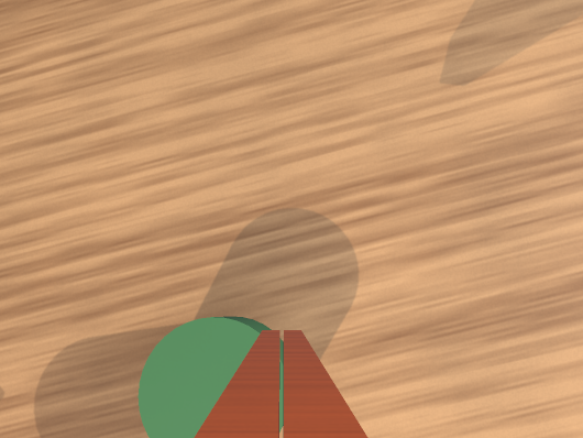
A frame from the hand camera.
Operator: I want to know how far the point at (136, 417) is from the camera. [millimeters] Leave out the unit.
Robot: 184
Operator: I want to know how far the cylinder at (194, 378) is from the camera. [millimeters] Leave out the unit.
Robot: 155
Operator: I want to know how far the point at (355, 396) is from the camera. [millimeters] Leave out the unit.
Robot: 179
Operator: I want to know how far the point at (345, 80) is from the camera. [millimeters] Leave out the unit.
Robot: 199
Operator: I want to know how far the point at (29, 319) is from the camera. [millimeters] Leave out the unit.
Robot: 193
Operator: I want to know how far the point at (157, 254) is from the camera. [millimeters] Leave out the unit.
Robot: 194
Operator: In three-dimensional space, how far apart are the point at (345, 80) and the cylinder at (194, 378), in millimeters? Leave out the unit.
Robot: 119
